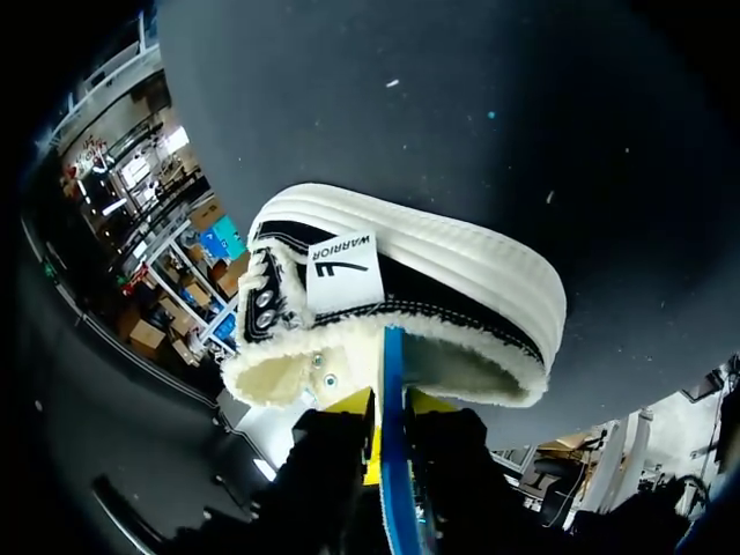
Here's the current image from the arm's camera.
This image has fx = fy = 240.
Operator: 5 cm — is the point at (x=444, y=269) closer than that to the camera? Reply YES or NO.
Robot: NO
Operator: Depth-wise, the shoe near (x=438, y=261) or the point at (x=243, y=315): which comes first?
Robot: The shoe near (x=438, y=261)
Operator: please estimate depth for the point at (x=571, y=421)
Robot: ~15.7 cm
